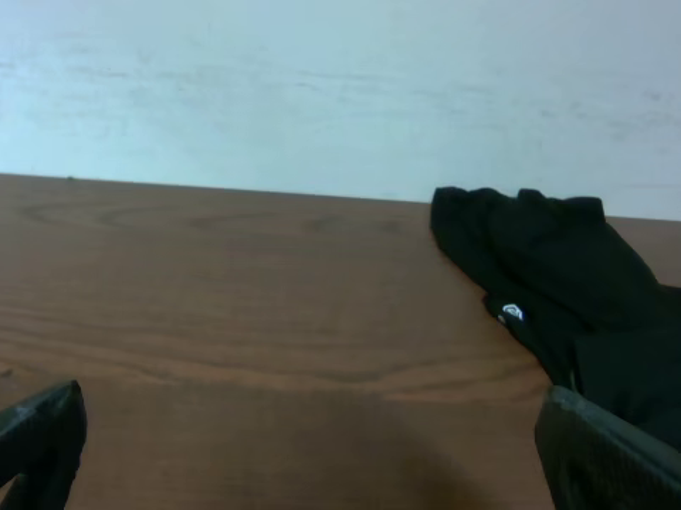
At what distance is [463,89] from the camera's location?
0.558 m

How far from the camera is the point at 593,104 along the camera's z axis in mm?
574

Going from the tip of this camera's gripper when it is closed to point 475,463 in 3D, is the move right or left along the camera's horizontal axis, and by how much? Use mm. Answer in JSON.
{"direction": "right", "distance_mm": 89}

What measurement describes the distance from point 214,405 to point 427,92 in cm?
43.3

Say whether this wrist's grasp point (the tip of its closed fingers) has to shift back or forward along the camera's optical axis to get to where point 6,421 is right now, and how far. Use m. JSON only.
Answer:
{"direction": "back", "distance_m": 0.025}

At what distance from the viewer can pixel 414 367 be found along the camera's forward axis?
14.02 inches

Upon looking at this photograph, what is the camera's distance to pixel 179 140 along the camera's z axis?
0.573 metres

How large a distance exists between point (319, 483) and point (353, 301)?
0.597 ft

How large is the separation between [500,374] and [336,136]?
35.0 centimetres

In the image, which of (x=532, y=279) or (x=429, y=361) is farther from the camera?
(x=532, y=279)

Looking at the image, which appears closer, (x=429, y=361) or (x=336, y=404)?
(x=336, y=404)

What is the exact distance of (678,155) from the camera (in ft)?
2.011

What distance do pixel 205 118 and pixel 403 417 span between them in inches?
16.88

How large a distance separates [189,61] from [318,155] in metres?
0.190

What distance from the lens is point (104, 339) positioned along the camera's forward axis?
344 mm

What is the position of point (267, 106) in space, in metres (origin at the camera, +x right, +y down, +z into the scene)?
(-0.090, -0.181, 0.557)

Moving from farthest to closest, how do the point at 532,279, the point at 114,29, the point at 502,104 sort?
the point at 502,104 → the point at 114,29 → the point at 532,279

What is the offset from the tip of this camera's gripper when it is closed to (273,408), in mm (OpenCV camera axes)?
(-39, 69, 212)

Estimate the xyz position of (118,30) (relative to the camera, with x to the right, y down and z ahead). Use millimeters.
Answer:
(-254, -257, 505)

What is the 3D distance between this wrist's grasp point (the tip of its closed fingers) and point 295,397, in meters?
0.234

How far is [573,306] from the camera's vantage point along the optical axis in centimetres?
38.7

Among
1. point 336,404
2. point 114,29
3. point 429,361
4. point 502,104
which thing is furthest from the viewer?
point 502,104

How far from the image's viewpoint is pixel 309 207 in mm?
583

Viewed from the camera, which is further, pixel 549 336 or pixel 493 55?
pixel 493 55

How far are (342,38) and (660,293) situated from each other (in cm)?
41.2

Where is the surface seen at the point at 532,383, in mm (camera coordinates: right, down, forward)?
(144, 97, 355)

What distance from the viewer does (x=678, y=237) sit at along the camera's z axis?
0.613m
